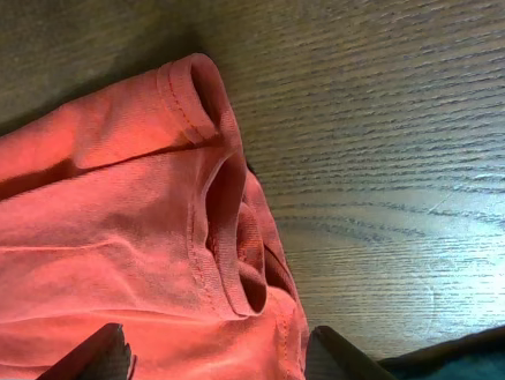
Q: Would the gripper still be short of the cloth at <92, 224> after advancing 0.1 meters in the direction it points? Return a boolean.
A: False
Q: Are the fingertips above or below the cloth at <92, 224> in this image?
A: Below.
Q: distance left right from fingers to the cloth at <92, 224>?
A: 0.056 meters left.
